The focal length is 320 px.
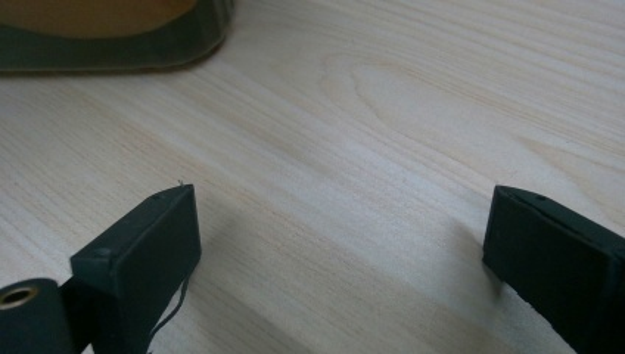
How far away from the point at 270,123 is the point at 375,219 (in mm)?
53

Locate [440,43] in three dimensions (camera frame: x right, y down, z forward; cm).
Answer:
(5.7, -6.0, 14.3)

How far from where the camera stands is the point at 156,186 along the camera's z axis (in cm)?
11.0

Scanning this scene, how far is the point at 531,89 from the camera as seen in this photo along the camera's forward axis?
0.129 meters

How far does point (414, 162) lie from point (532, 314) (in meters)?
0.056

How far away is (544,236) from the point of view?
0.217 feet

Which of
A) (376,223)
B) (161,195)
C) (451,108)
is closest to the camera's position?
(161,195)

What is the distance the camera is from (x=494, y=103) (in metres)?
0.126

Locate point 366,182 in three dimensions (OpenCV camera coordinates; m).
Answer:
(0.019, 0.002, 0.110)

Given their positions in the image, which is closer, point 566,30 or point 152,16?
point 152,16

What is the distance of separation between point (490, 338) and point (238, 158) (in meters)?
0.095

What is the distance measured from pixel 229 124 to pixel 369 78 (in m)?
0.060

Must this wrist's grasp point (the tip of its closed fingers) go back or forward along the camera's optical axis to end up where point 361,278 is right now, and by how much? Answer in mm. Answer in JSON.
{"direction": "back", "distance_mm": 17}

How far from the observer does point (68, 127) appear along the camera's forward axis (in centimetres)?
12.3

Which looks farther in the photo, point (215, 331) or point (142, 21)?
point (142, 21)

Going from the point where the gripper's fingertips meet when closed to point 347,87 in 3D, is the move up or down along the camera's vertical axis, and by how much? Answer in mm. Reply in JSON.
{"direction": "up", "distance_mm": 43}

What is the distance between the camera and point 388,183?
0.110m

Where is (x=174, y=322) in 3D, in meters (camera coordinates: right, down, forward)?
(-0.039, 0.041, 0.090)

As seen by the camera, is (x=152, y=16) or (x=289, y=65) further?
(x=289, y=65)

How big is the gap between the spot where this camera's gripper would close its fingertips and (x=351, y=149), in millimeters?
18

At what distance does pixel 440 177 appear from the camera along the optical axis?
11.1 cm

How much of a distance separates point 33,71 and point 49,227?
7.8cm

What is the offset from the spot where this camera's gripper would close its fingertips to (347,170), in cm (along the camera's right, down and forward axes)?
(0.3, -0.9, 0.0)

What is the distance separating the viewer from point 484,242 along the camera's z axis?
0.095 meters

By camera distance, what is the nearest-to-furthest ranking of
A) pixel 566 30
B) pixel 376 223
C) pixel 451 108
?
pixel 376 223, pixel 451 108, pixel 566 30

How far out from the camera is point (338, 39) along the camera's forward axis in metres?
0.144
